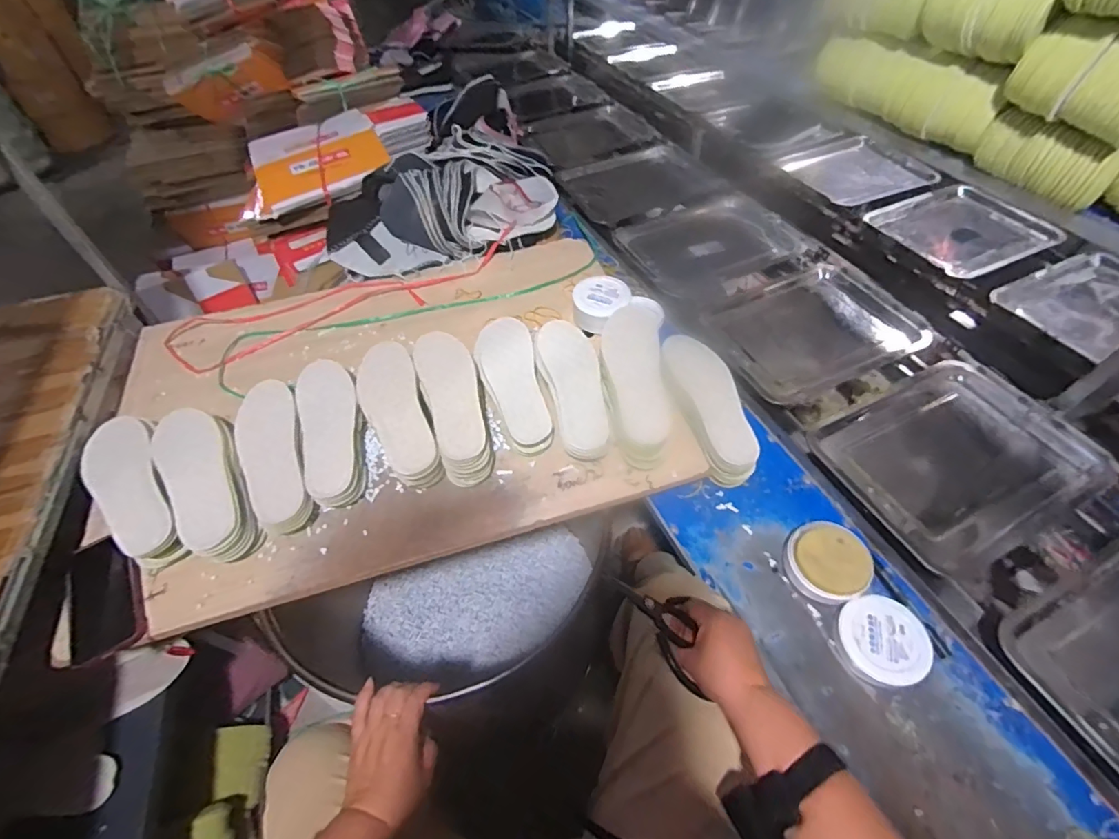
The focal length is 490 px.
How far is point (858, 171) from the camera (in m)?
1.263
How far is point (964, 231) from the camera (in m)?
1.107
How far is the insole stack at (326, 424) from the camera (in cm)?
74.0
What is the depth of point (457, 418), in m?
0.708
